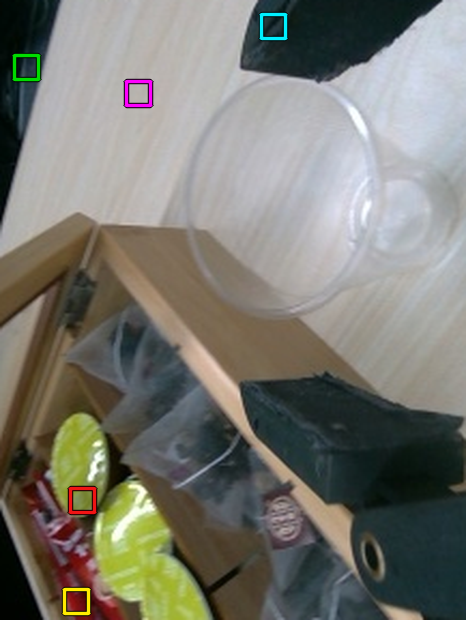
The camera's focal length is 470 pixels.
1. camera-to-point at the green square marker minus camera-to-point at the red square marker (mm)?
1507 mm
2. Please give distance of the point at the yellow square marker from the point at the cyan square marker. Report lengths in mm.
293 mm
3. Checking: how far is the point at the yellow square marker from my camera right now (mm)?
265 mm
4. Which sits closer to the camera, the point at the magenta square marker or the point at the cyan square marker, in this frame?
the point at the cyan square marker
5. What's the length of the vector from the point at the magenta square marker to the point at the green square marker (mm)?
1812 mm
